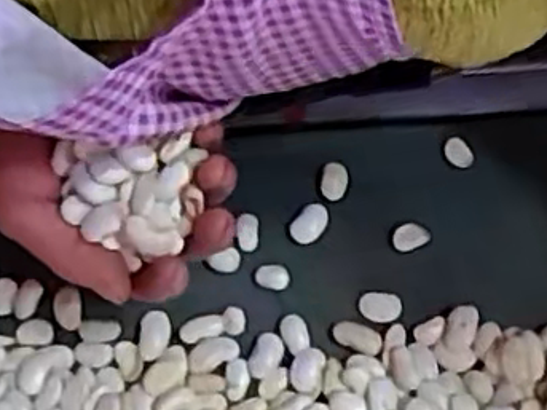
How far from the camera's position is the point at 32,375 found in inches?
17.70

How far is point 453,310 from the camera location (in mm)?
441

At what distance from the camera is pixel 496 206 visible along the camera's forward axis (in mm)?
459

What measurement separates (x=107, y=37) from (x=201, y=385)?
18.2 cm

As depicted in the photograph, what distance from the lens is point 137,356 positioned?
0.451m

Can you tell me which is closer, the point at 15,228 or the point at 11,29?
the point at 11,29

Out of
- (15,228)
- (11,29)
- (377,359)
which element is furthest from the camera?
(377,359)

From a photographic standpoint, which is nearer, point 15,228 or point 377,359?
point 15,228

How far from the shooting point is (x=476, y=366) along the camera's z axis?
433mm

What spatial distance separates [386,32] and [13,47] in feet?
0.382

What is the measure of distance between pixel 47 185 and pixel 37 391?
0.108 meters

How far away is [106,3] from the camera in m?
0.311

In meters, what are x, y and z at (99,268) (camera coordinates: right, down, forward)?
(-0.067, 0.024, 0.385)

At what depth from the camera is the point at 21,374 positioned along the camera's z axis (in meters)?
0.450

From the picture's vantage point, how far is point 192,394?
0.441m

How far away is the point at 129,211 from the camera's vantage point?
0.379m

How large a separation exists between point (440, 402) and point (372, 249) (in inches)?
3.09

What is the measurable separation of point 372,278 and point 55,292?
0.484 feet

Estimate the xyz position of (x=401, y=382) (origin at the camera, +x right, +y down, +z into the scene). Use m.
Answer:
(0.057, 0.078, 0.431)

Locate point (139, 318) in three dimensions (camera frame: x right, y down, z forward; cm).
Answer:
(-6.1, 5.2, 45.8)

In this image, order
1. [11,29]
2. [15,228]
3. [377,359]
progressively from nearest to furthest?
[11,29], [15,228], [377,359]

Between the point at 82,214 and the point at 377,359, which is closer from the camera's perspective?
the point at 82,214

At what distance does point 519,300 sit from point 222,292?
138mm
